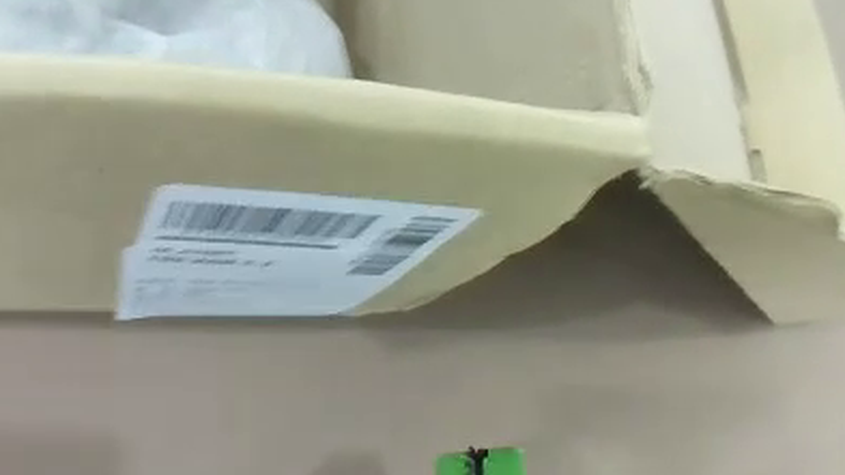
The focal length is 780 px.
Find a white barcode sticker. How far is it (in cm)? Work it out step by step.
Location: (218, 250)
Edges: (126, 253), (440, 246)
Apparent size = sqrt((440 - 126)^2 + (253 - 246)^2) = 314 px
Real size ≈ 5.2 cm
Depth = focal length * real size / apparent size = 780 * 5.2 / 314 = 12.9 cm
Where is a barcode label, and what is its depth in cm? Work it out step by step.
Location: (185, 218)
Edges: (165, 215), (364, 229)
Apparent size = sqrt((364 - 165)^2 + (229 - 215)^2) = 199 px
Real size ≈ 3.0 cm
Depth = focal length * real size / apparent size = 780 * 3.0 / 199 = 11.8 cm
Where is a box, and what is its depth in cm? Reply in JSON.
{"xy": [566, 16], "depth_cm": 12.2}
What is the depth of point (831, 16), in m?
0.358
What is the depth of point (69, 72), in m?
0.074
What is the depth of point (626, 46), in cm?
10.9
